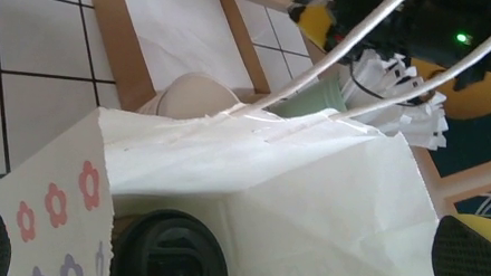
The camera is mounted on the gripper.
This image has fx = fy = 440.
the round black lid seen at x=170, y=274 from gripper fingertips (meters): 0.219
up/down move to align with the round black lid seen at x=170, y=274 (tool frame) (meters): 0.173 down
